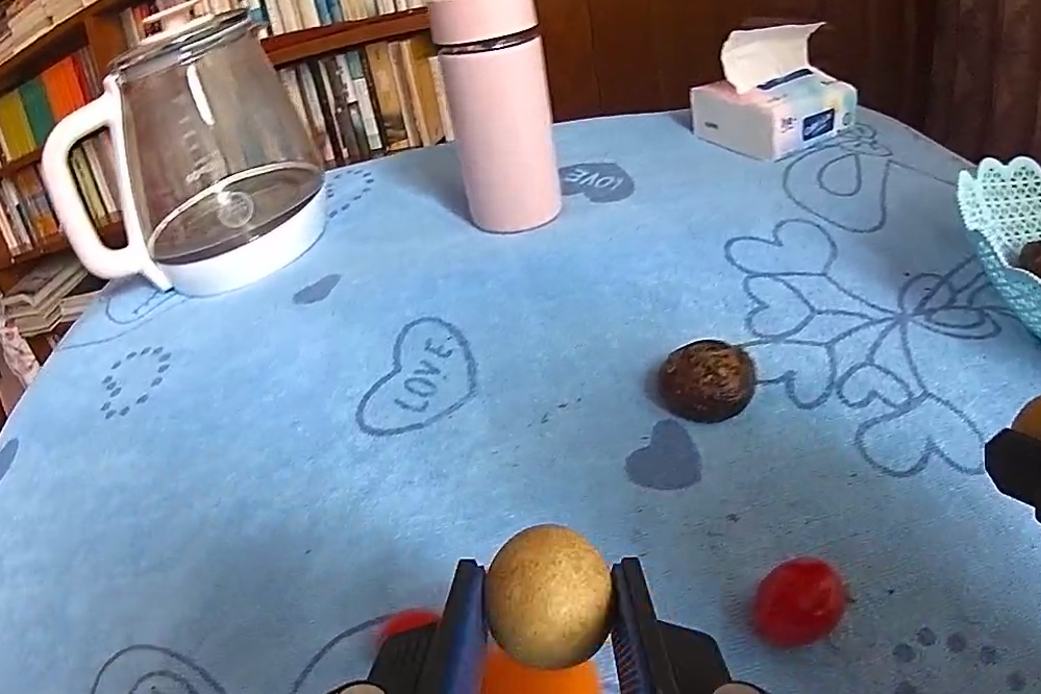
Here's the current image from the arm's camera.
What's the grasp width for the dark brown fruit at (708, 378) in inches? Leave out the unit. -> 1.6
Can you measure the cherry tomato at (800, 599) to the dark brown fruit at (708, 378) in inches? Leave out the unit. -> 4.2
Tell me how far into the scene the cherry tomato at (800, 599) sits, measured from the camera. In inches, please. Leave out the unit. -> 6.9
